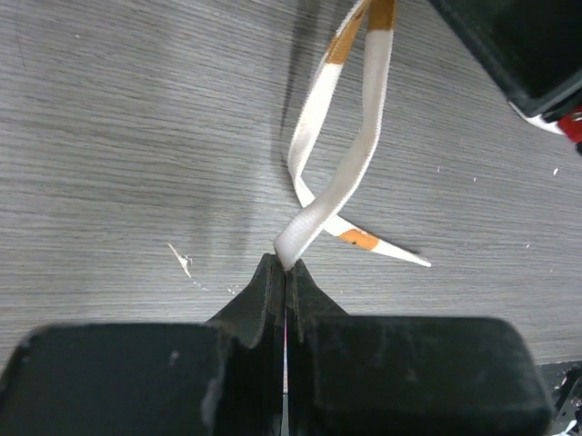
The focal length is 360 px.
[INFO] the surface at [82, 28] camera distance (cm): 14.3
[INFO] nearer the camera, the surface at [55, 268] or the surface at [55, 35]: surface at [55, 35]
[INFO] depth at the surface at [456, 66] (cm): 20.9
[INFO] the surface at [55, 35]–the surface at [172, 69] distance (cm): 4.5
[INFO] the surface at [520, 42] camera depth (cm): 9.2
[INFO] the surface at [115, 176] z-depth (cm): 16.6
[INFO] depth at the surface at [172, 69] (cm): 15.9
